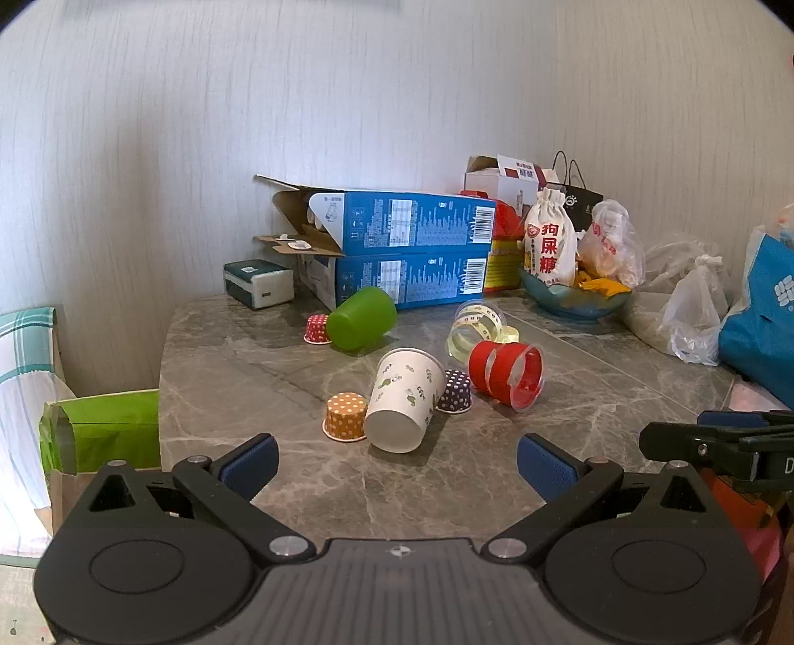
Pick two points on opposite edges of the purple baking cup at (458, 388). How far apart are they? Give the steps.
Real size ≈ 4.9 cm
Edges: (451, 414), (463, 371)
Apparent size = √((463 − 451)² + (414 − 371)²) = 45 px
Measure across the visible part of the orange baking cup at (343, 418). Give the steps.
Real size ≈ 4.8 cm
Edges: (342, 441), (346, 392)
Apparent size = √((346 − 342)² + (441 − 392)²) = 49 px
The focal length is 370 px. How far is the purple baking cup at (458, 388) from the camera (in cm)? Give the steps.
Distance = focal length × real size ÷ apparent size = 370 × 4.9 ÷ 45 = 40.3 cm
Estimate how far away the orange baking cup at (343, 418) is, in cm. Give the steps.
Distance = focal length × real size ÷ apparent size = 370 × 4.8 ÷ 49 = 36.2 cm
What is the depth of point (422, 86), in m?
0.75
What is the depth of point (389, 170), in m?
0.81
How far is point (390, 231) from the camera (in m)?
0.58
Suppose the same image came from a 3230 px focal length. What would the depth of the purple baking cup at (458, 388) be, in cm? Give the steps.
Distance = focal length × real size ÷ apparent size = 3230 × 4.9 ÷ 45 = 351.7 cm
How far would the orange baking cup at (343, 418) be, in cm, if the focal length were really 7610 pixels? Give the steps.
Distance = focal length × real size ÷ apparent size = 7610 × 4.8 ÷ 49 = 745.5 cm
